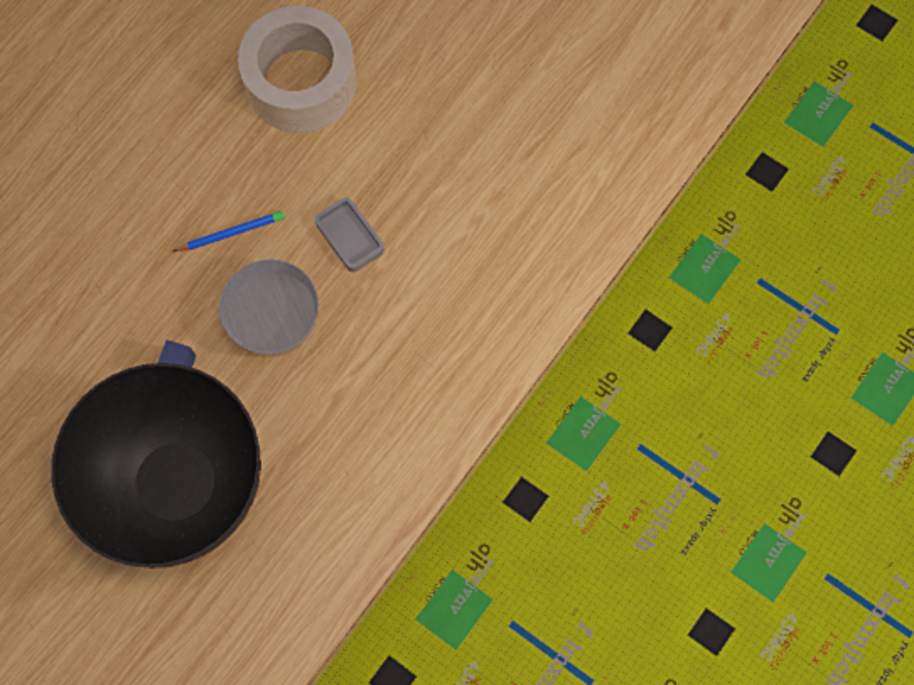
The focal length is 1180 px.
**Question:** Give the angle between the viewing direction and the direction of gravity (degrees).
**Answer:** 19°

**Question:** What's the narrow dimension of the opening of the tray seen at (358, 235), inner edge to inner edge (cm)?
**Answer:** 3 cm

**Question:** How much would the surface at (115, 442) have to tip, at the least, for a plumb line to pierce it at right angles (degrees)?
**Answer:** 46°

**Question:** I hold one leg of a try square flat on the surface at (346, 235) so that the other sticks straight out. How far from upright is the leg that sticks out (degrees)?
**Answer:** 1°

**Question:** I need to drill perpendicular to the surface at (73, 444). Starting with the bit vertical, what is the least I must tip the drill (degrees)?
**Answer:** 74°

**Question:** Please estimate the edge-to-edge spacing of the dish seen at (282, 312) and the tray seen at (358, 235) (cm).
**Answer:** 4 cm

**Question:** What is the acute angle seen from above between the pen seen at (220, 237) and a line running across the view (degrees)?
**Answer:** 20°

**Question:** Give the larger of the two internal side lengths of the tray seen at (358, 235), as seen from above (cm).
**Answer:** 6 cm

